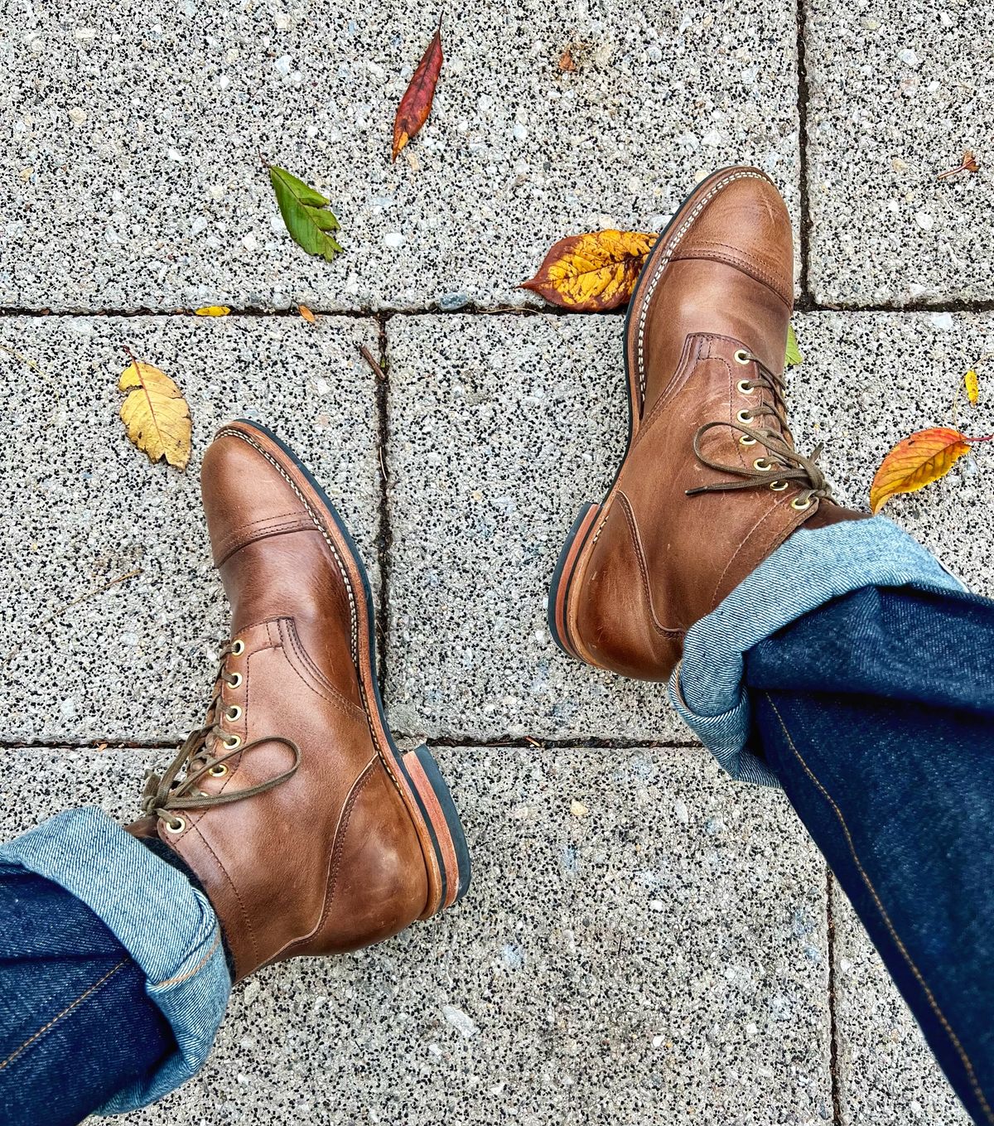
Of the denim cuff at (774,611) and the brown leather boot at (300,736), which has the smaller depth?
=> denim cuff
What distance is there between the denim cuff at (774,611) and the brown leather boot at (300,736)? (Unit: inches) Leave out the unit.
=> 11.4
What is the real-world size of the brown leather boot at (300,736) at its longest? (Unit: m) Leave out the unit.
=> 0.319
